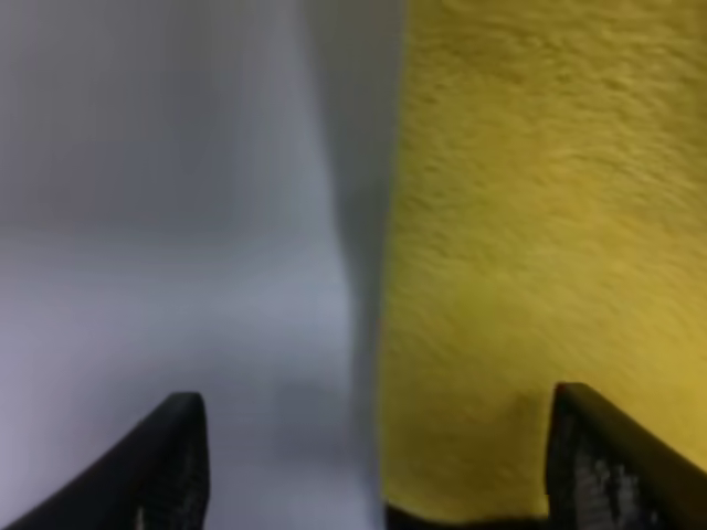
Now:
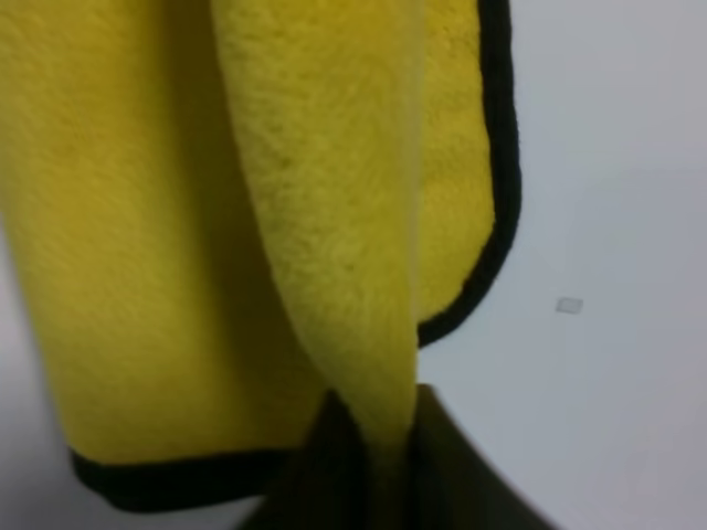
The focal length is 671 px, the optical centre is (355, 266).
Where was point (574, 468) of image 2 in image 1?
out of view
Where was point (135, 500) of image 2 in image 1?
out of view
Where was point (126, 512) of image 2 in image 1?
out of view
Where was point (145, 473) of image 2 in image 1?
out of view
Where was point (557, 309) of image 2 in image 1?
out of view
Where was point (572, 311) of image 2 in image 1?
out of view
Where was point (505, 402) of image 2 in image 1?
out of view
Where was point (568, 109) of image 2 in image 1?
out of view
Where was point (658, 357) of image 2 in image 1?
out of view
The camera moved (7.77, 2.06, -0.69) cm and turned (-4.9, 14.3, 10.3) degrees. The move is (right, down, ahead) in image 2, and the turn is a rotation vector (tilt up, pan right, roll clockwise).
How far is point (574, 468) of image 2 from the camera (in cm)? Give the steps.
Match in image 1: out of view, so can't triangulate
Estimated depth: about 25.3 cm
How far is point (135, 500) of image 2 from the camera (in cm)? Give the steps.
Match in image 1: out of view, so can't triangulate
Estimated depth: about 18.3 cm
